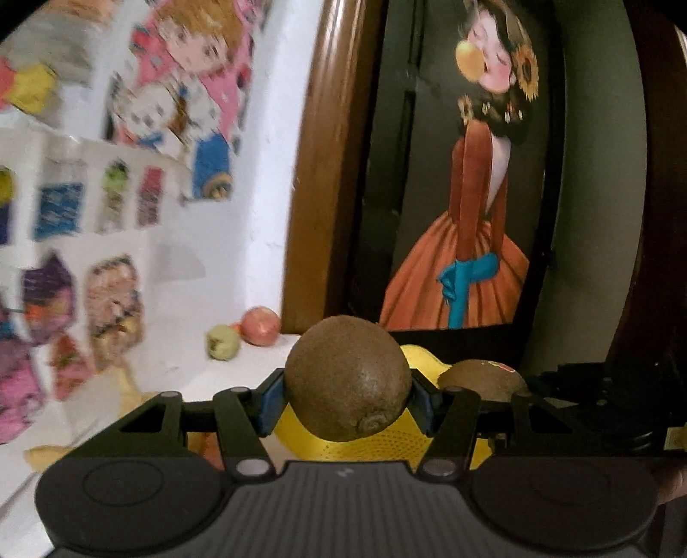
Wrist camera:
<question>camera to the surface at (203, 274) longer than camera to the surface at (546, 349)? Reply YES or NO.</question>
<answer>NO</answer>
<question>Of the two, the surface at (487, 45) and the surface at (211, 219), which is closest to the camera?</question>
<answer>surface at (211, 219)</answer>
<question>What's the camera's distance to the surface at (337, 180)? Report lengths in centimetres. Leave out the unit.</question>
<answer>49.5</answer>
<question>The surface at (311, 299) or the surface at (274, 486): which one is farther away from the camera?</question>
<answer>surface at (311, 299)</answer>
